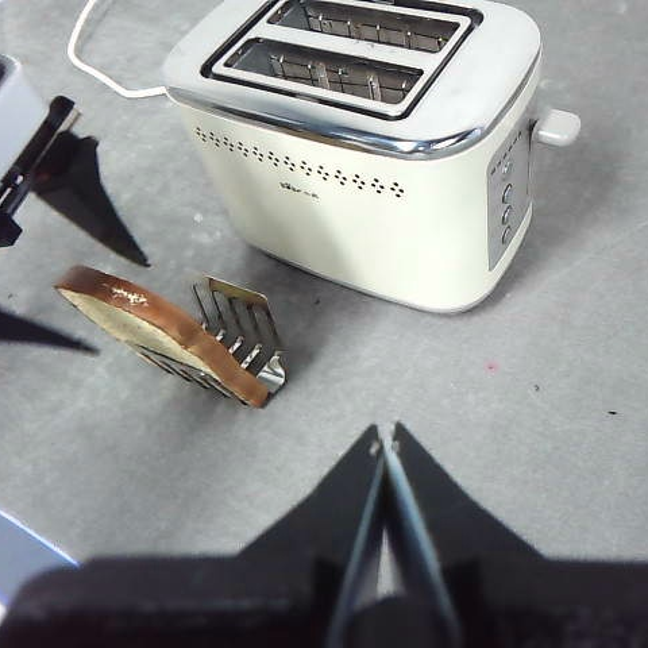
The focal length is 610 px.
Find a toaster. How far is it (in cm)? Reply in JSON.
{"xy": [365, 138], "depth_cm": 35.4}
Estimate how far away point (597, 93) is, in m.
0.61
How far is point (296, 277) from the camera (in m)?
0.54
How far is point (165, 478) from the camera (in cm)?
45.2
